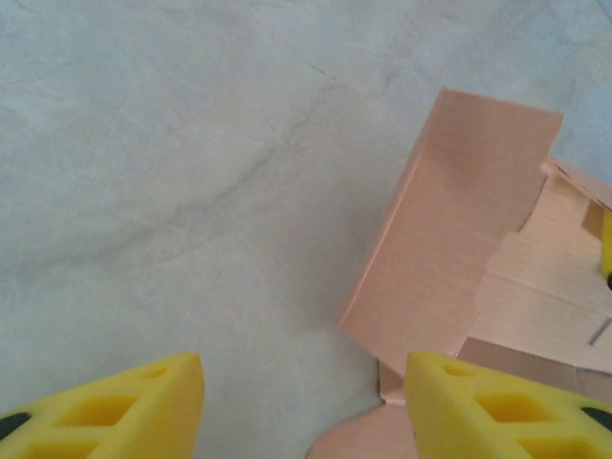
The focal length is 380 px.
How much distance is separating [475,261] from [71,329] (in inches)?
5.58

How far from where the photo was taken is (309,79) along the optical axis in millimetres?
228

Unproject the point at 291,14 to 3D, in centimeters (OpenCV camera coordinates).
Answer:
(-0.6, -14.1, 24.4)

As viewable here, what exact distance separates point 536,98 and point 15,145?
0.41 metres

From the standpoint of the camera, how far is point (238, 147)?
187 mm

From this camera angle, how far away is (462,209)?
0.426ft

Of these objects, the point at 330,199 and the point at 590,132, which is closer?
the point at 330,199

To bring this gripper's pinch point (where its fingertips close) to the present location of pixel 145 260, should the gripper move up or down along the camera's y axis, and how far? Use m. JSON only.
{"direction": "up", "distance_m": 0.023}

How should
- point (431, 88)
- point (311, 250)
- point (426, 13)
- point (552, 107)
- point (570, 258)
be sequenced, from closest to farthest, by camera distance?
point (311, 250), point (570, 258), point (431, 88), point (426, 13), point (552, 107)

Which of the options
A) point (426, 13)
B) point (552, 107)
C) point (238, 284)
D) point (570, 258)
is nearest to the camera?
point (238, 284)

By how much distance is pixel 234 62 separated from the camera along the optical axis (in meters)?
0.21

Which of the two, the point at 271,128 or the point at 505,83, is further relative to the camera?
the point at 505,83

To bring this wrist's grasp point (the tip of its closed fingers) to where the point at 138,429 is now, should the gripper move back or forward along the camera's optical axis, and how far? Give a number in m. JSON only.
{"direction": "back", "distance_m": 0.033}

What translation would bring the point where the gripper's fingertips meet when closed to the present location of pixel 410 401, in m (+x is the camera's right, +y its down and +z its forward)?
(0.026, 0.006, -0.003)

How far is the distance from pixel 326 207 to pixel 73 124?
121 millimetres

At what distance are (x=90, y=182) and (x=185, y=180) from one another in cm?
3.8

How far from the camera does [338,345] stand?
0.17 m

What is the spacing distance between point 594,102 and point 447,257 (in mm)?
425

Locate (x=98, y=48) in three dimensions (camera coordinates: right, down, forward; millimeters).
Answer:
(-95, -85, 174)

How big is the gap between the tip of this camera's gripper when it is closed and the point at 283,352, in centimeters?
6.8

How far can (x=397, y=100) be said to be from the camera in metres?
0.26

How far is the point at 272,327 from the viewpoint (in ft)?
0.53

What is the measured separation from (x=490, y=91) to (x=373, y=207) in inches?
7.78

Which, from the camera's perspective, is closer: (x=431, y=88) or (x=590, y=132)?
(x=431, y=88)

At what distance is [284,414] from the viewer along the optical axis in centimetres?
14.9

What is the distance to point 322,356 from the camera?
0.541 ft

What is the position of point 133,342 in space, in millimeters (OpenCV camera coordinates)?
(-61, 41, 135)
